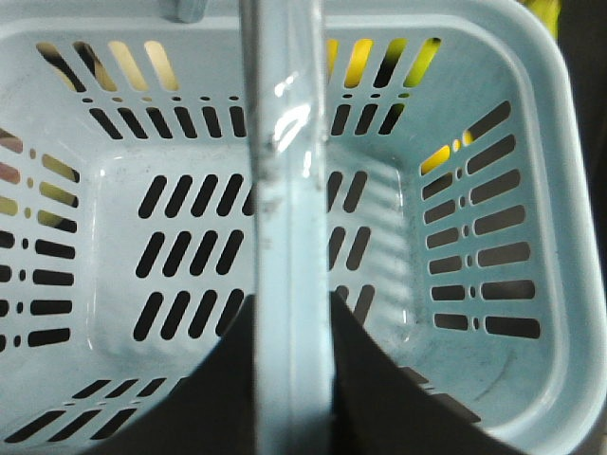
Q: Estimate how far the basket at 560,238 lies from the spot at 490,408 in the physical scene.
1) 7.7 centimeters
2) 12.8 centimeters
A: 1
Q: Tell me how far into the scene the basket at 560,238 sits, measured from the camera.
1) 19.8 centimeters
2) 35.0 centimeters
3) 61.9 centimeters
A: 1
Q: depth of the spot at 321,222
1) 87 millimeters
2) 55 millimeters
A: 1
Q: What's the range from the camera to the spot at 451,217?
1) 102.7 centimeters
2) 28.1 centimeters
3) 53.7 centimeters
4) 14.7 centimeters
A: 2
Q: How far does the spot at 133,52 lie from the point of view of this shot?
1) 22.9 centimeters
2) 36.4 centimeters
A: 1
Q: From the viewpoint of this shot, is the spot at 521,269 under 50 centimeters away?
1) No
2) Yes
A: 2
